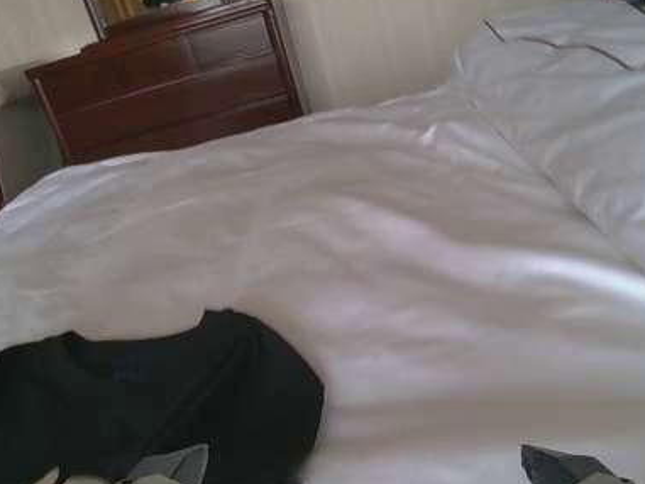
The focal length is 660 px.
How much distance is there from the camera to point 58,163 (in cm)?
340.8

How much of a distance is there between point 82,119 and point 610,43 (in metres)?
2.652

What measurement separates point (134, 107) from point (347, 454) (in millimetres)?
2858

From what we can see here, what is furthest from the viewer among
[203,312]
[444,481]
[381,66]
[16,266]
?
[381,66]

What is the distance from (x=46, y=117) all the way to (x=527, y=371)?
306.2 centimetres

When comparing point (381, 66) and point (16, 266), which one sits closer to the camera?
point (16, 266)

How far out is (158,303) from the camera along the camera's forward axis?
0.772 metres

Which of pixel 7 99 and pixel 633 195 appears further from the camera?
pixel 7 99

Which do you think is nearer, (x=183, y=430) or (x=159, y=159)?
(x=183, y=430)

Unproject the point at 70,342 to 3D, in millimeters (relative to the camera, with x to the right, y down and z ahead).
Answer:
(-263, 106, 688)

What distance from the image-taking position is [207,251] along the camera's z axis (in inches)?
35.07

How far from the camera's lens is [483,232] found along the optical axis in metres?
0.702

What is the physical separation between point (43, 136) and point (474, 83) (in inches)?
101.75

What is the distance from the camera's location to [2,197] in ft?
9.745

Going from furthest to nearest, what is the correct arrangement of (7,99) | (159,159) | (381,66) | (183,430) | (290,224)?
(381,66) > (7,99) > (159,159) > (290,224) > (183,430)

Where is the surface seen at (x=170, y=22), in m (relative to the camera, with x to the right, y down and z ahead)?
(-0.672, -0.963, 3.043)

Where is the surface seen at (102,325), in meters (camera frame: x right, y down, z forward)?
(-0.251, 0.097, 0.756)

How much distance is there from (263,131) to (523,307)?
107.2 centimetres

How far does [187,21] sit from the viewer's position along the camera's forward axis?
2.961m

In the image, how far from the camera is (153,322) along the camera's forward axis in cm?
73.1

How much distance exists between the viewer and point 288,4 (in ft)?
10.926

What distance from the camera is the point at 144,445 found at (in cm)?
51.7

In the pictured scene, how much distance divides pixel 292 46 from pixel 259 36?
462 mm
